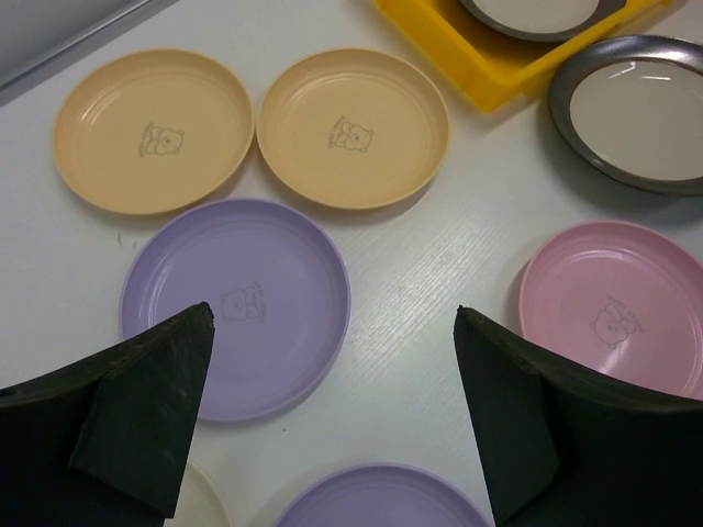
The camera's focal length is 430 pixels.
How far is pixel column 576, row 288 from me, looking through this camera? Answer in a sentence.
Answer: It's 16.2 in away.
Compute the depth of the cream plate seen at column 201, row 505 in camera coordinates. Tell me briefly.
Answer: About 13.3 in from the camera.
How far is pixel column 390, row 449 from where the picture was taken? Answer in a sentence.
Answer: It's roughly 14.1 in from the lens.
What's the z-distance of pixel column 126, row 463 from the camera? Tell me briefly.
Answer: Roughly 3.6 in from the viewpoint.
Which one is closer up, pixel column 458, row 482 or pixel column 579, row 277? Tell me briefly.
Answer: Pixel column 458, row 482, by the look of it.
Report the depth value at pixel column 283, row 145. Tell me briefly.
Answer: Somewhere near 17.6 in.
